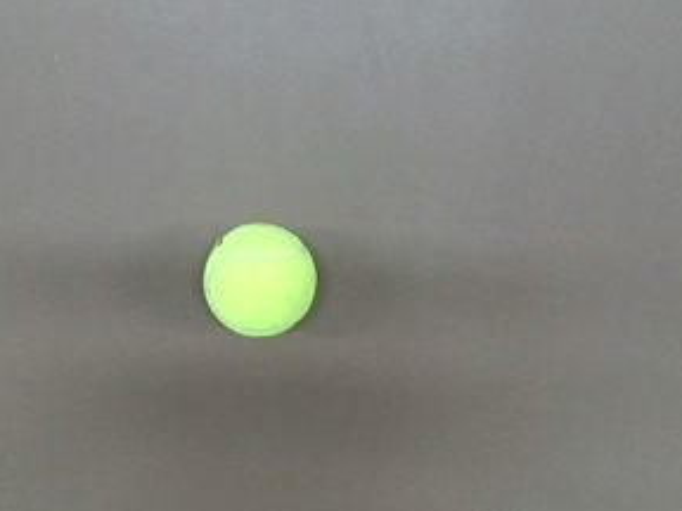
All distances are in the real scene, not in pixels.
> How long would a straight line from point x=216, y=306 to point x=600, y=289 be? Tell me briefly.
approx 24.6 cm
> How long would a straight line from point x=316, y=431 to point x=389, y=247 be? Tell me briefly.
approx 12.8 cm
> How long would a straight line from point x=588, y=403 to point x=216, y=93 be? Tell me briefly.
approx 30.0 cm
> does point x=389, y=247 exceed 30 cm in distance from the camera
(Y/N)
Y.
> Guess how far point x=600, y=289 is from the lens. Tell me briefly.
Somewhere near 57.6 cm.
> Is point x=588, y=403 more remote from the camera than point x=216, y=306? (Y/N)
Y.
